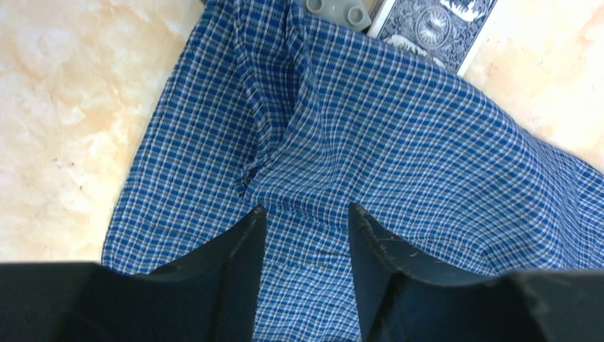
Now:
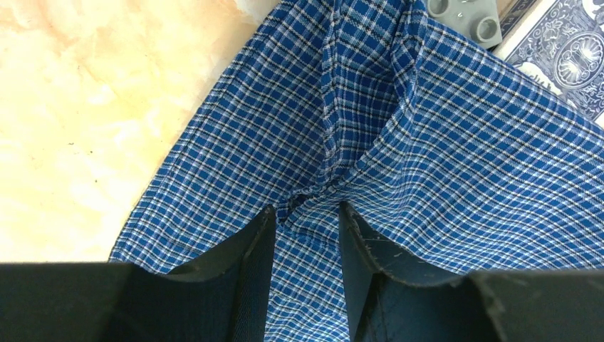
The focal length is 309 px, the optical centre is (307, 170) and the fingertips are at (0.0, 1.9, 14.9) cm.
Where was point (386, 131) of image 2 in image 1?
[300, 100]
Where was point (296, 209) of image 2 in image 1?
[251, 183]
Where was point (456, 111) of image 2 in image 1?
[348, 79]
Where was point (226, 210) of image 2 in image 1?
[191, 192]
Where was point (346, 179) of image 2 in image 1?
[283, 144]
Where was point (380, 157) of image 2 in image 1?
[303, 121]
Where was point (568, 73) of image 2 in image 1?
[427, 37]
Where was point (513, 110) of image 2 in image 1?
[385, 70]
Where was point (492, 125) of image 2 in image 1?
[376, 85]
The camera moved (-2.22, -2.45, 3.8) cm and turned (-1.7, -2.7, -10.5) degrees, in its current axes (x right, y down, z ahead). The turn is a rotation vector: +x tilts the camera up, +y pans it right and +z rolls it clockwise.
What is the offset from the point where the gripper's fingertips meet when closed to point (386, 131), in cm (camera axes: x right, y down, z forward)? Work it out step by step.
Same point in image 1: (300, 100)
Lens distortion: small
Corrected for the turn = (300, 100) rotated by (1.7, 2.7, 10.5) degrees = (328, 91)
Disparity in x = 328 - 386 = -58 px
Pixels from centre = 328 - 307 = 21 px
Depth = (focal length × move right - pixels from centre × move ahead) / disparity = (309 × (-2.22) - 21 × 3.8) / (-58) = (-685.98 - 79.8) / (-58) = -765.78 / (-58) = 13.2 cm
Right of the camera = (x - centre x) × depth / focal length = (386 - 307) × 13.2 / 309 = 3.4 cm
Down from the camera = (y - centre y) × depth / focal length = (131 - 170) × 13.2 / 309 = -1.7 cm
From the fingertips = (right, down, depth) - fingertips = (3.4, -1.7, 13.2) - (0.0, 1.9, 14.9) = (3.4, -3.6, -1.7) cm
Is that point where the fingertips would close? no
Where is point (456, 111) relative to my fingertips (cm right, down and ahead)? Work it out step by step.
Same point in image 1: (348, 79)
Lens distortion: small
Corrected for the turn = (348, 79) rotated by (1.7, 2.7, 10.5) degrees = (380, 79)
Disparity in x = 380 - 456 = -76 px
Pixels from centre = 380 - 307 = 73 px
Depth = (focal length × move right - pixels from centre × move ahead) / disparity = (309 × (-2.22) - 73 × 3.8) / (-76) = (-685.98 - 277.4) / (-76) = -963.38 / (-76) = 12.7 cm
Right of the camera = (x - centre x) × depth / focal length = (456 - 307) × 12.7 / 309 = 6.1 cm
Down from the camera = (y - centre y) × depth / focal length = (111 - 170) × 12.7 / 309 = -2.4 cm
From the fingertips = (right, down, depth) - fingertips = (6.1, -2.4, 12.7) - (0.0, 1.9, 14.9) = (6.1, -4.3, -2.2) cm
Is that point where the fingertips would close? no
